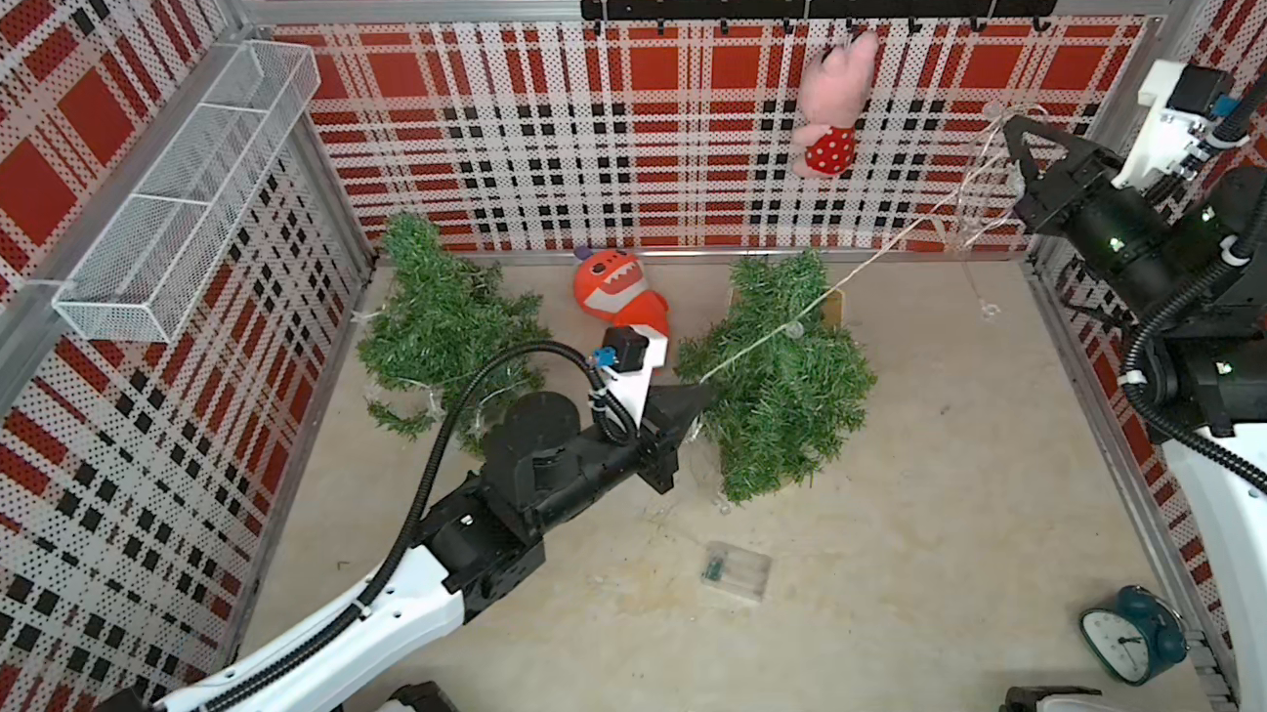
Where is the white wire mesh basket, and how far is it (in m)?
(257, 108), 0.816 m
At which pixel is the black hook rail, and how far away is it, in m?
(786, 12), 0.907 m
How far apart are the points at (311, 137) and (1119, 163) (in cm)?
103.6
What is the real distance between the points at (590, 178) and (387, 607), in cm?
81.5
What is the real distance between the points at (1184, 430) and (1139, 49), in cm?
76.1
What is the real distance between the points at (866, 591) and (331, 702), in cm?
62.2
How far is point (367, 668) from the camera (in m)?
0.475
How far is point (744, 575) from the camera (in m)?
0.883
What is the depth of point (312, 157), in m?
1.075
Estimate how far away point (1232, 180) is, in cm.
43.6
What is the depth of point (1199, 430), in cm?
44.7
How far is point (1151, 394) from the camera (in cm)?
46.5
